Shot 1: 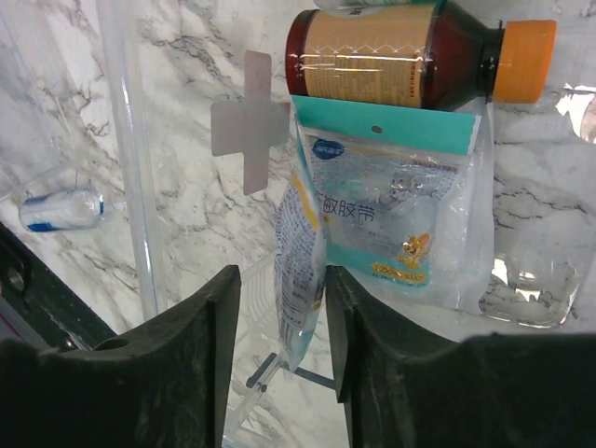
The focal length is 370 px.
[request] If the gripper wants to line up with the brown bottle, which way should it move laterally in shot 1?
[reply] right
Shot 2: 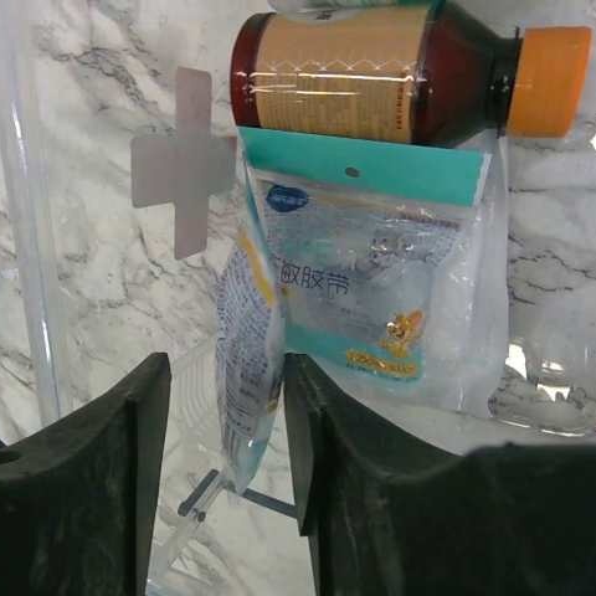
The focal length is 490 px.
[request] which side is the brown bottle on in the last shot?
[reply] right
